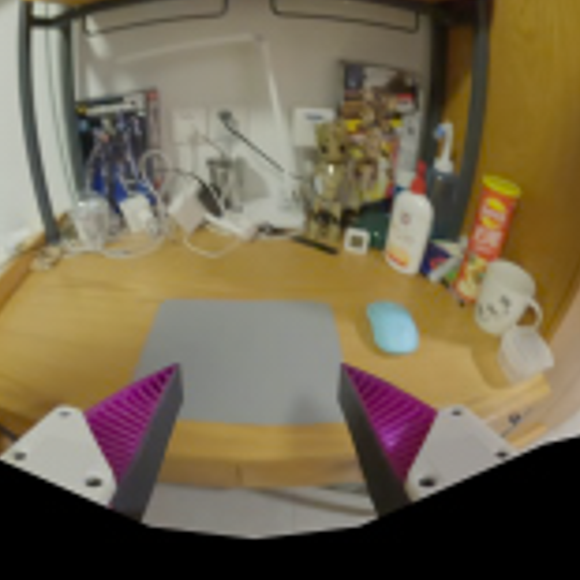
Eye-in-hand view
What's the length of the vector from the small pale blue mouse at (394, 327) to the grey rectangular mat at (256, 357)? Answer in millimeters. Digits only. 190
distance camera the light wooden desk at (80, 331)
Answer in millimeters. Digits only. 418
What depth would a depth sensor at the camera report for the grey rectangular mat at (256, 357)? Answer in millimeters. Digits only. 419
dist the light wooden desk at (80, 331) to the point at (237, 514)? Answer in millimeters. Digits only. 793
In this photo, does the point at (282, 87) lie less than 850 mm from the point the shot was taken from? yes
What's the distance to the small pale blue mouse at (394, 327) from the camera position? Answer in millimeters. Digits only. 435
